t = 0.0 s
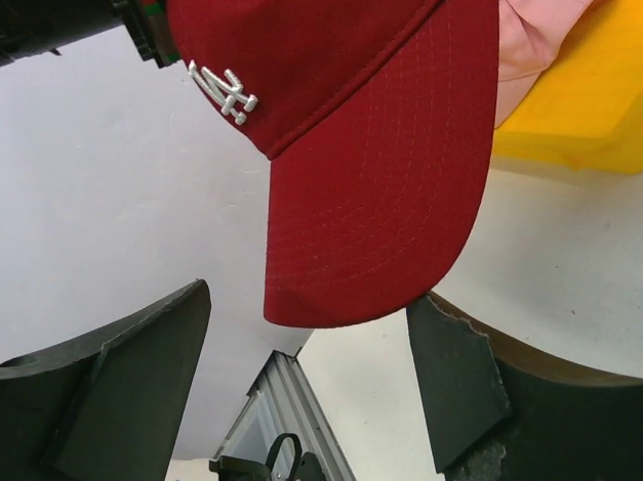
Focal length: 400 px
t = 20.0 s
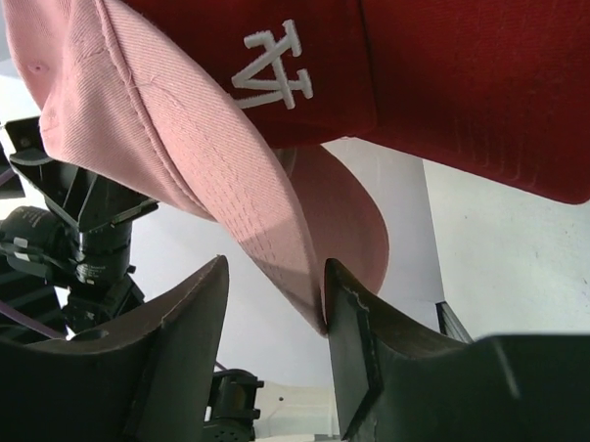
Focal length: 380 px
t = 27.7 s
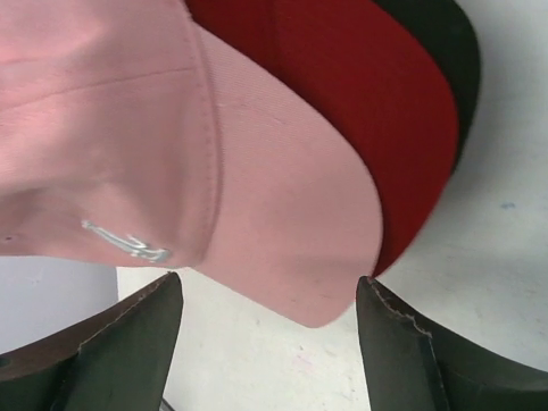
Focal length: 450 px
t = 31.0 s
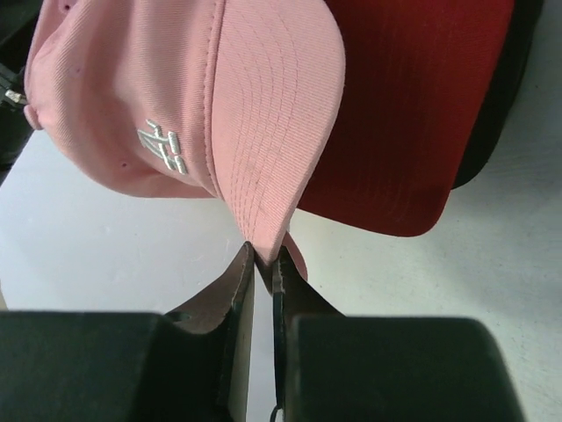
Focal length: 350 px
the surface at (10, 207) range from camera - 73.7 cm
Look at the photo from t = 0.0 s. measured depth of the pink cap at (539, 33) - 46.0 cm
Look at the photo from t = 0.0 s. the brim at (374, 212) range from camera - 13.5 cm
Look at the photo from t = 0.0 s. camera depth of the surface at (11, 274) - 54.7 cm
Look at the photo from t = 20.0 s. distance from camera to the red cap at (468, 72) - 10.3 cm
